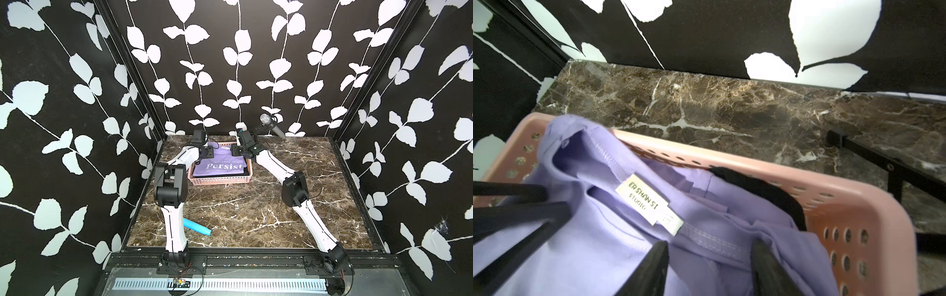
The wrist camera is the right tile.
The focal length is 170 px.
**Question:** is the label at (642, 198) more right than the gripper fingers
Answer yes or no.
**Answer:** no

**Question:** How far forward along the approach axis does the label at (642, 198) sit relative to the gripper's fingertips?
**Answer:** Roughly 0.030 meters ahead of the tips.

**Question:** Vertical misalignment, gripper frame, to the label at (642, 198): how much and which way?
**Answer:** 0.006 meters up in the wrist view.

